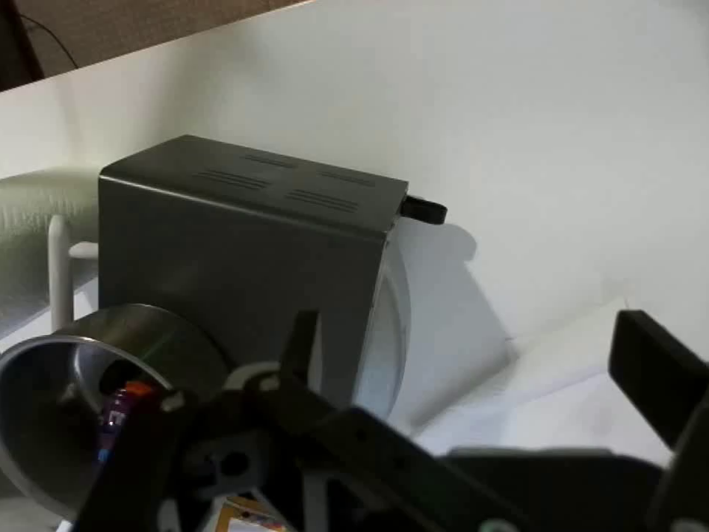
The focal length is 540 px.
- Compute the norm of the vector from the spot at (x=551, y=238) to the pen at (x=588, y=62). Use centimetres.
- This image doesn't seem to have a pen in it.
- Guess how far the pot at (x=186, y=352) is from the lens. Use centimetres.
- About 36.1cm.
